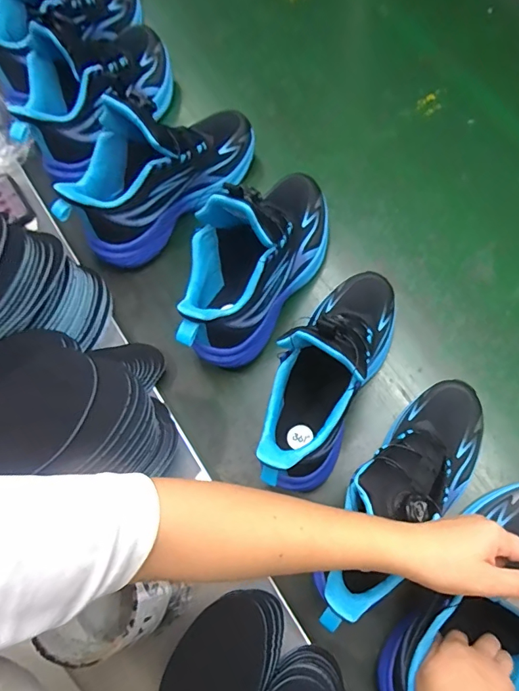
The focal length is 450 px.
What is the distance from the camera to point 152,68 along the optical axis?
70.4 cm

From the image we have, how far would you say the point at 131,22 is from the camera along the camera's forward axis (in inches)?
30.72

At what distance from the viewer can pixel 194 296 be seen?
0.497 metres

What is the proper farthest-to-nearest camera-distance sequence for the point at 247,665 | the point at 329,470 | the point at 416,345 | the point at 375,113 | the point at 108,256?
the point at 375,113 > the point at 108,256 > the point at 416,345 > the point at 329,470 > the point at 247,665

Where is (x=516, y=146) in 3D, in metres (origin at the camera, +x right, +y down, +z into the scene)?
(0.367, -0.275, 0.617)

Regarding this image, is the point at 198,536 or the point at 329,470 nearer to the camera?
the point at 198,536

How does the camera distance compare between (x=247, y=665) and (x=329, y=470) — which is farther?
(x=329, y=470)

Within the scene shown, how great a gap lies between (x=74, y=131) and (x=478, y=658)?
71.4cm

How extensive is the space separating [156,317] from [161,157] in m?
0.176

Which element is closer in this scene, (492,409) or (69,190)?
(492,409)

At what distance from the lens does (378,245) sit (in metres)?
0.593

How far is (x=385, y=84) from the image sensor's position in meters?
0.698

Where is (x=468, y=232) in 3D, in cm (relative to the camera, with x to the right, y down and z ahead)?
(27.6, -14.2, 56.6)

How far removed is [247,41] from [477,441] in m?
0.702

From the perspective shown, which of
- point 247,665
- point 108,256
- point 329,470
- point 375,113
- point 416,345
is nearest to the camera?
point 247,665

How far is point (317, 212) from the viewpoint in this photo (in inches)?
22.47

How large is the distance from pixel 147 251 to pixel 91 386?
252 millimetres

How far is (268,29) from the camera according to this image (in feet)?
2.580

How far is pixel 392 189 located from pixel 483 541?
1.601ft

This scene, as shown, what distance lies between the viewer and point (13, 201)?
0.678 metres

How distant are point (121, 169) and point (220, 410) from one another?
1.030ft

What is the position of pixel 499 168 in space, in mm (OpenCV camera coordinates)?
(335, -238, 603)

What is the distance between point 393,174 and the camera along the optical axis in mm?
635
